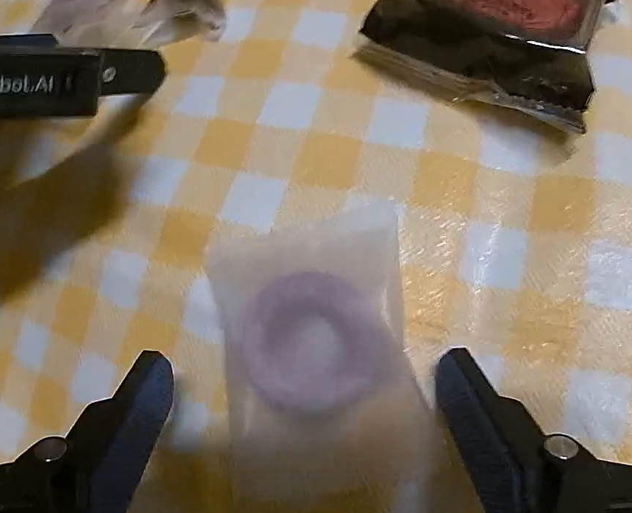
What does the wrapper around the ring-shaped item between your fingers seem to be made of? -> Translucent plastic
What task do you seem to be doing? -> Picking up a small packet
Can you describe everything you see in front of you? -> I see a frosted, see-through packet with a pale purple ring-shaped item inside, lying between my two dark gripper fingers. Behind it is a dark, shiny packet with something reddish showing, and part of a black device with white lettering is at the left. Everything is over a yellow and white checked tablecloth.
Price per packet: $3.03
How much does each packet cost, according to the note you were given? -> $3.03
Looking at this photo, what's the depth of pixel (248,61)? Reply in plain English. -> The range from the camera to pixel (248,61) is 15.8 cm.
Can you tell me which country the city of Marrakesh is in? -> Marrakesh is in Morocco.
